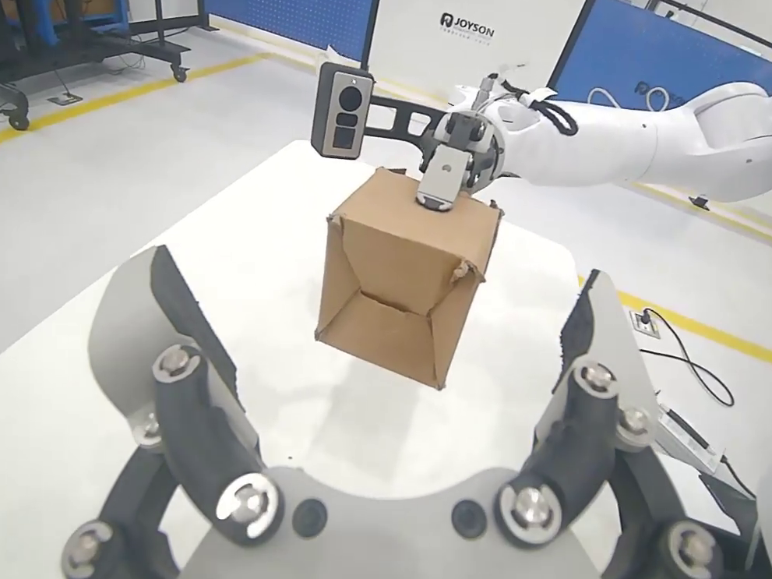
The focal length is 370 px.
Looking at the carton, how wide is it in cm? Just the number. 7.4
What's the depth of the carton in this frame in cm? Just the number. 18.0
